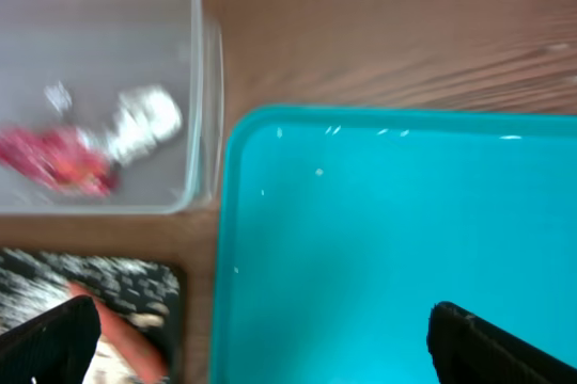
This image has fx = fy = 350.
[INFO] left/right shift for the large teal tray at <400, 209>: 13cm to the right
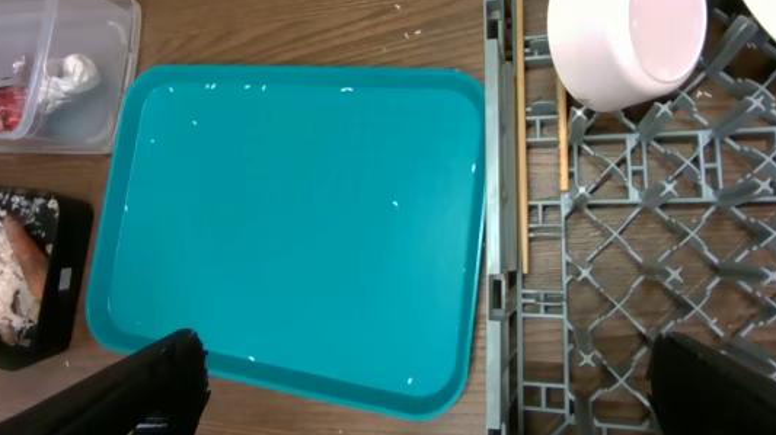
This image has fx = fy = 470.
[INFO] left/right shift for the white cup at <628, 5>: 12cm to the right
